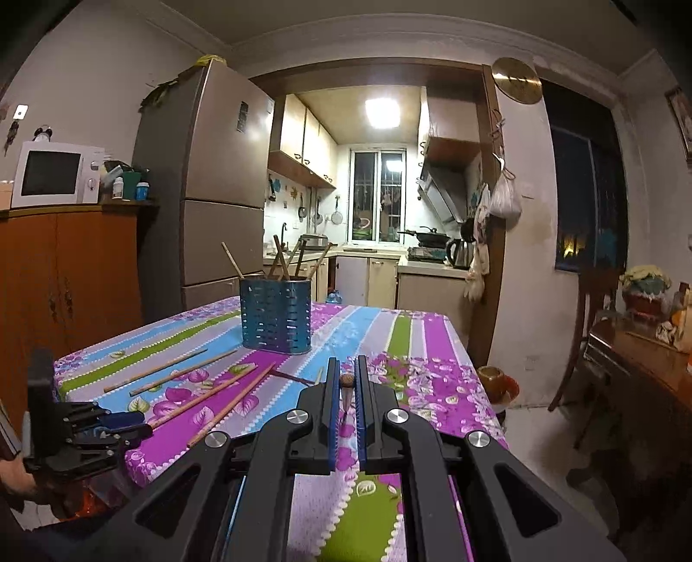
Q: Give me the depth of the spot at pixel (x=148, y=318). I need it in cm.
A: approximately 105 centimetres
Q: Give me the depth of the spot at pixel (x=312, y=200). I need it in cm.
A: approximately 352 centimetres
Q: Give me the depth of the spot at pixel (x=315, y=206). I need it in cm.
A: approximately 356 centimetres
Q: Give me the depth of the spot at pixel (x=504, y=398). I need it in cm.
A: approximately 111 centimetres
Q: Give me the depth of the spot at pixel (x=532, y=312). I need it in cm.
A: approximately 124 centimetres
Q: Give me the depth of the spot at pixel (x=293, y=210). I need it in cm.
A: approximately 313 centimetres
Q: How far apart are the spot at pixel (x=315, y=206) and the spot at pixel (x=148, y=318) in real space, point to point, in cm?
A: approximately 289 centimetres
